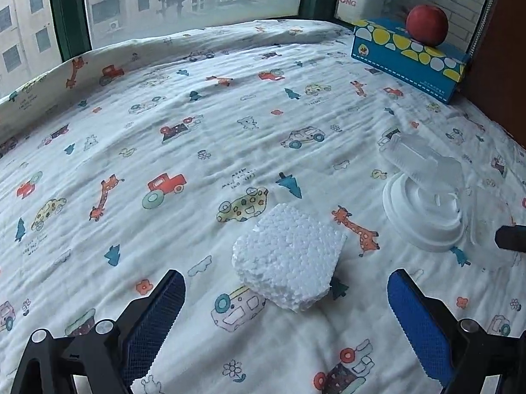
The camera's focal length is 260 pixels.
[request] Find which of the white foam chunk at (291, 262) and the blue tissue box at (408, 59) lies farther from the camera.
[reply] Farther: the blue tissue box
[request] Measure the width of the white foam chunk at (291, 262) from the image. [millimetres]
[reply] Approximately 64 millimetres.
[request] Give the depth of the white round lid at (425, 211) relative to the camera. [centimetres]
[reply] Roughly 21.5 centimetres.
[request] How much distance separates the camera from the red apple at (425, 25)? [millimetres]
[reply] Depth: 340 millimetres.
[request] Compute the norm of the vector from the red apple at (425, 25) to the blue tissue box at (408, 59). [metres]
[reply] It's about 0.078 metres.
